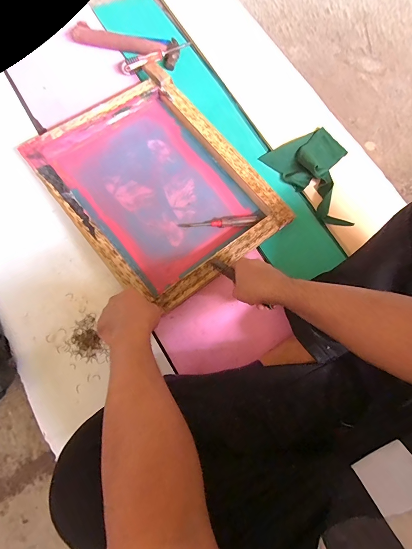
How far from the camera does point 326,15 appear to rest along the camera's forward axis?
0.835m

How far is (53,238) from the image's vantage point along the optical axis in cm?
62.1

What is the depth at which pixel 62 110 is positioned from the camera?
2.286ft

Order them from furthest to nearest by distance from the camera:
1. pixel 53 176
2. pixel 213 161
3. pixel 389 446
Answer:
pixel 213 161, pixel 53 176, pixel 389 446

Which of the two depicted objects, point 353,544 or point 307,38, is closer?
point 353,544

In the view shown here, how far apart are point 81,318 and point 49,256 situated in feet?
0.482

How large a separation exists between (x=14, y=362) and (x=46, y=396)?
86mm

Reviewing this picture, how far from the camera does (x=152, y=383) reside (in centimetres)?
36.5

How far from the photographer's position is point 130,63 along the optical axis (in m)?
0.706

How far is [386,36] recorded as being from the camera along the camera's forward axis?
821 mm

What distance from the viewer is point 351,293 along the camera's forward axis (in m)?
0.384

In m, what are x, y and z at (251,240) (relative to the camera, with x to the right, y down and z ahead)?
(0.092, -0.070, 0.614)

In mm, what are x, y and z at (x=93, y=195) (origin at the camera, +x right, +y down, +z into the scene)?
(-240, -169, 644)

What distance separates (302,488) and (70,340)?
443 millimetres

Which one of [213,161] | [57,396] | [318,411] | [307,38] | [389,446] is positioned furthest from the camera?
[307,38]

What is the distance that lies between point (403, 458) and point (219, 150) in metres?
0.610

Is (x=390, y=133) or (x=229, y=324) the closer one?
(x=229, y=324)

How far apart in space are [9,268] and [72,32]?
59.1 cm

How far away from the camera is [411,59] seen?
80.0cm

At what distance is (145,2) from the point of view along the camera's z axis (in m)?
0.785

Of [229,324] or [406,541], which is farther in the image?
[229,324]

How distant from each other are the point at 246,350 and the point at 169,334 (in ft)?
0.517

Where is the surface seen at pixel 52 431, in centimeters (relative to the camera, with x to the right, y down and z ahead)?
(-26.8, 27.4, 52.5)
